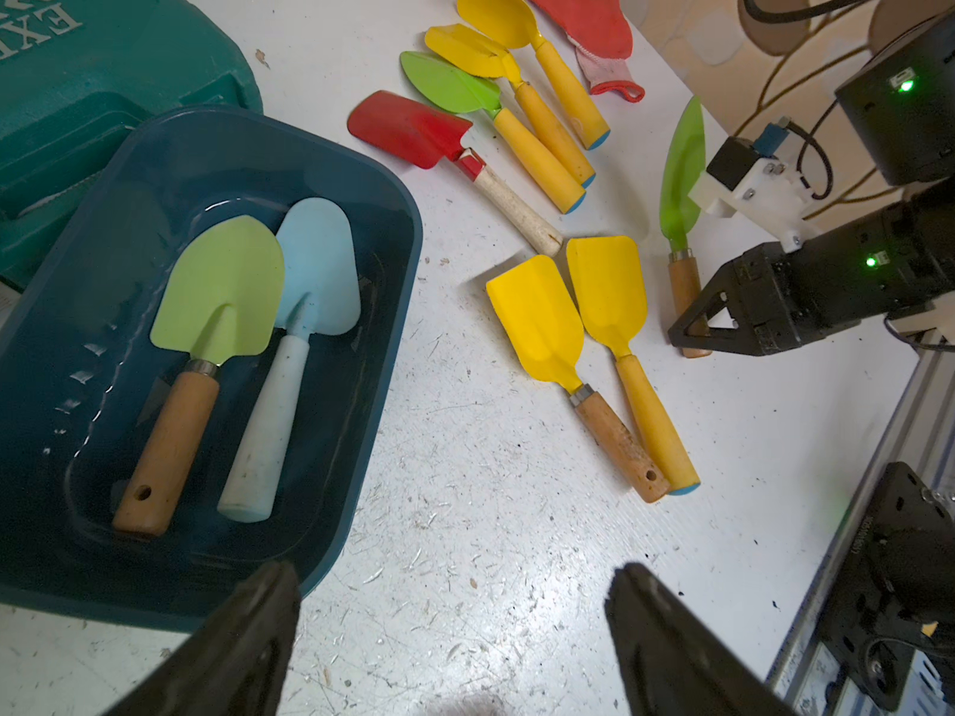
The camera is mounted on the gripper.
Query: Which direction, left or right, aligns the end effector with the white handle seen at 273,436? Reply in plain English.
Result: It's left for the white handle seen at 273,436.
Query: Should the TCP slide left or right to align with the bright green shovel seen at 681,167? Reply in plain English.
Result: For the bright green shovel seen at 681,167, it's right.
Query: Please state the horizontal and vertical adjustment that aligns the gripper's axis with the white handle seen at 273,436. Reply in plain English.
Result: The sideways and vertical offset from the gripper's axis to the white handle seen at 273,436 is 0.101 m to the left and 0.049 m down.
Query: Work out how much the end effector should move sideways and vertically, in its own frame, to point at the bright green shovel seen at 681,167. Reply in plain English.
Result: Aligning the claw with the bright green shovel seen at 681,167 in the end effector's frame takes 0.186 m to the right and 0.070 m up.
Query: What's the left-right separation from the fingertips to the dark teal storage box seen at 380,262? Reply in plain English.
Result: Should be 0.054 m to the left.
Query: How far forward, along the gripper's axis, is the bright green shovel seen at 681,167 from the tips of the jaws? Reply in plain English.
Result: Close to 0.296 m.
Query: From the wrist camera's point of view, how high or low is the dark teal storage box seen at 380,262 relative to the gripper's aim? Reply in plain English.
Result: 0.014 m up.
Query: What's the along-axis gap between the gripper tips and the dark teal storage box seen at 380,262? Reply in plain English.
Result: 0.225 m along the approach axis.
